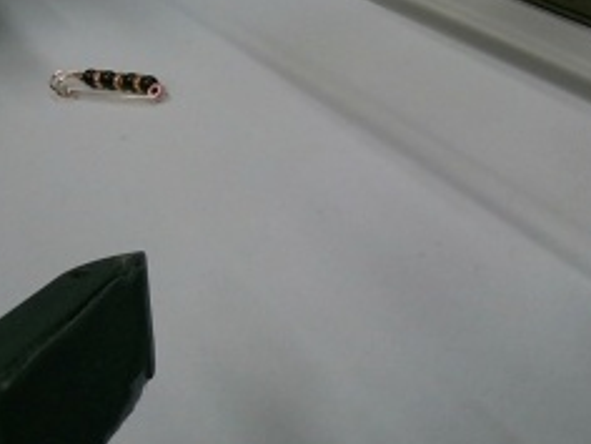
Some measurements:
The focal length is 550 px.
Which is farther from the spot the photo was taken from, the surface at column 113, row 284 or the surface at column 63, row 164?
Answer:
surface at column 63, row 164
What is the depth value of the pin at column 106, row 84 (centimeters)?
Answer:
24.5
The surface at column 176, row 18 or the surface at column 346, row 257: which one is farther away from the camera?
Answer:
surface at column 176, row 18
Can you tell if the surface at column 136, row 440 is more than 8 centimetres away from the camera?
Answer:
Yes
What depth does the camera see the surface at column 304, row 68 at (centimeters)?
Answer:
23.8
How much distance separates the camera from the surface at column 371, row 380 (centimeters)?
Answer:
14.0
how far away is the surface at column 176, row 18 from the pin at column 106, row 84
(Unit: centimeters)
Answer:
6.5
